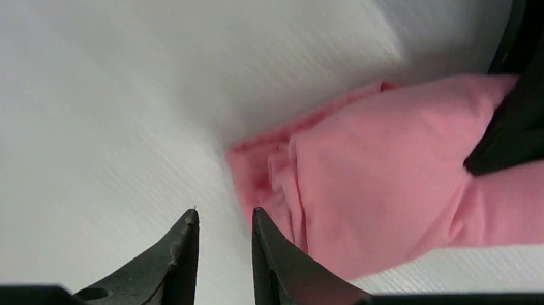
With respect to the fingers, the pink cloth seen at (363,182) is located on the right.
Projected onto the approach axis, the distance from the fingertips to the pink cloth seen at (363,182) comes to 3.5 centimeters.
